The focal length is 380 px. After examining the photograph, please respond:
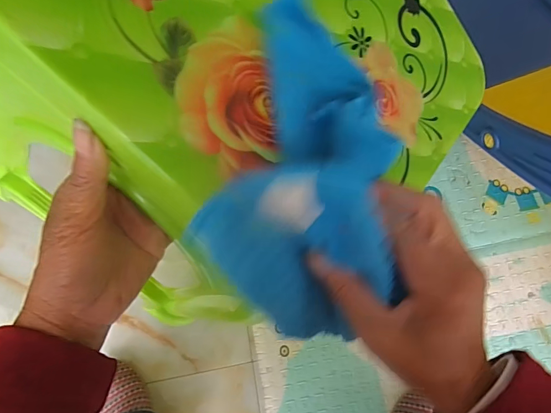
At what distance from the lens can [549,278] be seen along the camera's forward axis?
661 millimetres

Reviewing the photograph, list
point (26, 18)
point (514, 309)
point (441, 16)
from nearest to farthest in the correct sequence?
point (26, 18) < point (441, 16) < point (514, 309)

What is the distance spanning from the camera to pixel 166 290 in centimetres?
47.9

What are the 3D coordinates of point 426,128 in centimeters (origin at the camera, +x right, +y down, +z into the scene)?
(11.5, -5.9, 28.6)

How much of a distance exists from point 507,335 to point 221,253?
0.652 m

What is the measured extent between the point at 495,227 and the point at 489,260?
6.7 cm

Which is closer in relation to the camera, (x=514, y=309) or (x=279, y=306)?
(x=279, y=306)

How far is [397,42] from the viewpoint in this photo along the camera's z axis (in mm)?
281

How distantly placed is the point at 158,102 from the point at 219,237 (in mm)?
75

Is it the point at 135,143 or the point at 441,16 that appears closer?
the point at 135,143

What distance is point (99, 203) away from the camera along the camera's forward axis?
0.736ft

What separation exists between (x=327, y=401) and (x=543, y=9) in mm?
979

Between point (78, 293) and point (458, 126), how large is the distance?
0.294 meters

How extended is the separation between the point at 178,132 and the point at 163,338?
57.3 cm

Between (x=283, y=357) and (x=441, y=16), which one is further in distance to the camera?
(x=283, y=357)

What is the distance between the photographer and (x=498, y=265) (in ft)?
2.172

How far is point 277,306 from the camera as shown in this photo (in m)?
0.208

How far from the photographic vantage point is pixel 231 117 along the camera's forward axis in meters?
0.220

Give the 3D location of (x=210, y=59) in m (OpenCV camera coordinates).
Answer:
(-0.034, -0.079, 0.218)

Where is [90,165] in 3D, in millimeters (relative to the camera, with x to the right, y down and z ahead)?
(-98, -21, 217)

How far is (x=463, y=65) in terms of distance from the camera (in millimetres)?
312

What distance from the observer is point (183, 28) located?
21.4 cm

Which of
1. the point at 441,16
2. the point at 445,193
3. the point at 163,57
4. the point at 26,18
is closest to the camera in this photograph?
the point at 26,18
